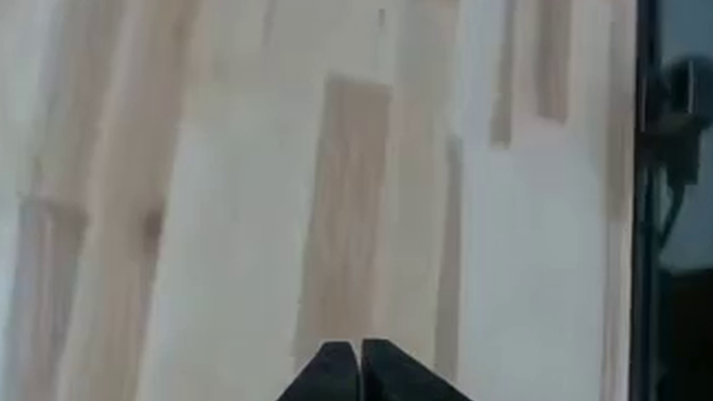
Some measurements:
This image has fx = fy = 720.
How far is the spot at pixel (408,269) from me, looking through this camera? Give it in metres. 0.460 metres
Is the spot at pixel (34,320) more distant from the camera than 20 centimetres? yes
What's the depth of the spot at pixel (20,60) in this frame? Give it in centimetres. 41.4 centimetres
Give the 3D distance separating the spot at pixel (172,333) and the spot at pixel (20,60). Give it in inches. 7.3 inches
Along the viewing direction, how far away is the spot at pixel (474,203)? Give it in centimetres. 48.6 centimetres
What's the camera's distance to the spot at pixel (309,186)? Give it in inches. 17.8 inches
